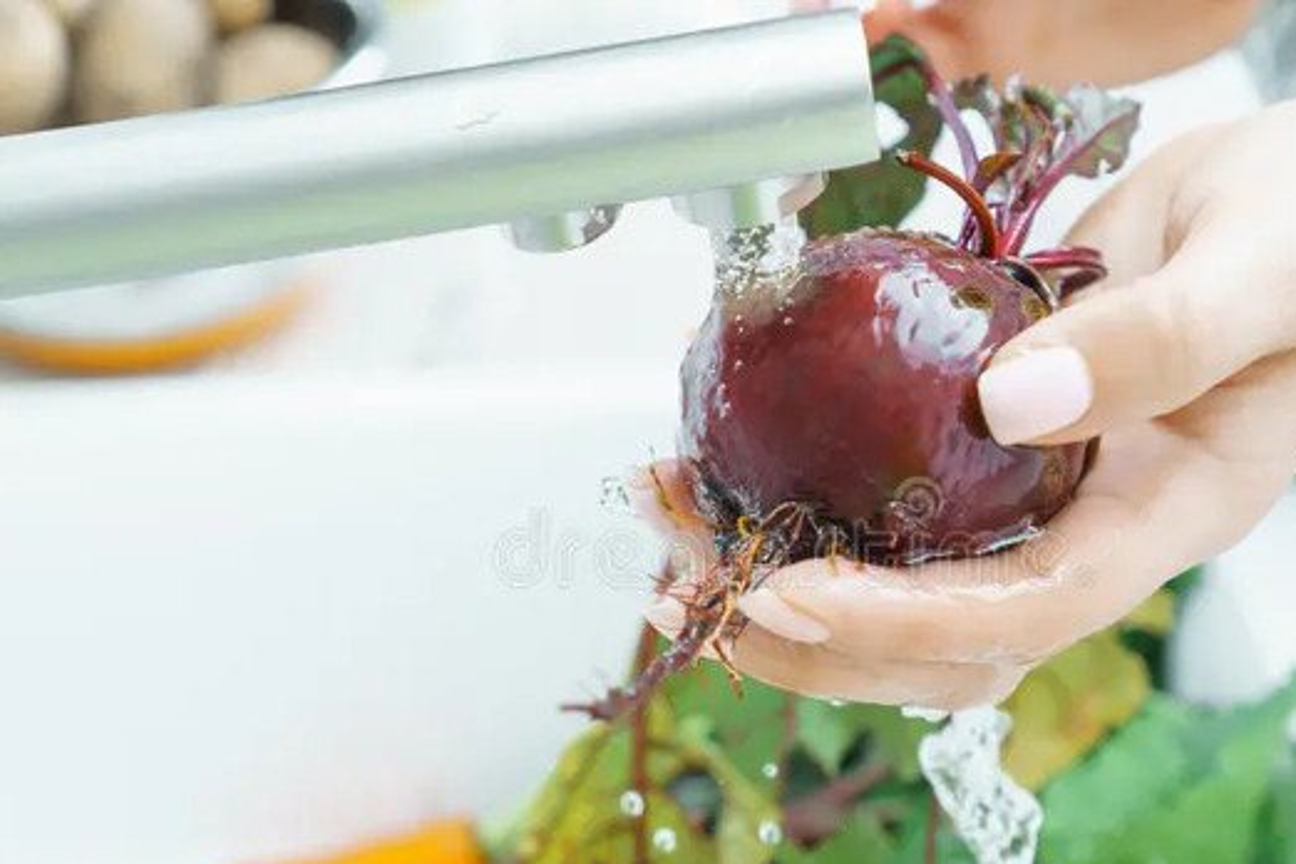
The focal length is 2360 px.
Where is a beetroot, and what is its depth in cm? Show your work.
Pixel: (885, 361)
Edges: (616, 713), (1053, 93)
Apparent size = √((1053 - 616)² + (713 - 93)²) = 759 px
True size ≈ 15.9 cm
Distance = focal length · true size / apparent size = 2360 · 15.9 / 759 = 49.4 cm
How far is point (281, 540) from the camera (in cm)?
78.5
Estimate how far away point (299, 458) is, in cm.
77.4
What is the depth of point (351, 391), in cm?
77.6
